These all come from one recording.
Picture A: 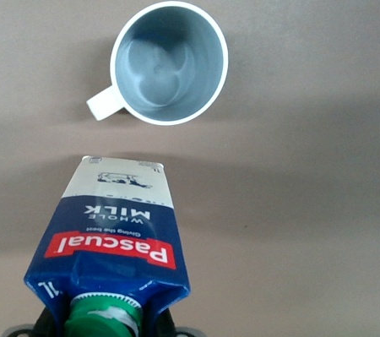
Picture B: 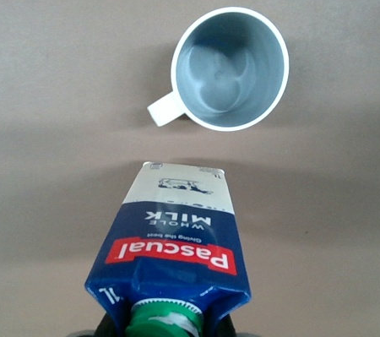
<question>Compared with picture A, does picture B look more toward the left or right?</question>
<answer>left</answer>
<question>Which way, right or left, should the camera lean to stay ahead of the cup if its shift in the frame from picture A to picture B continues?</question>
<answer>right</answer>
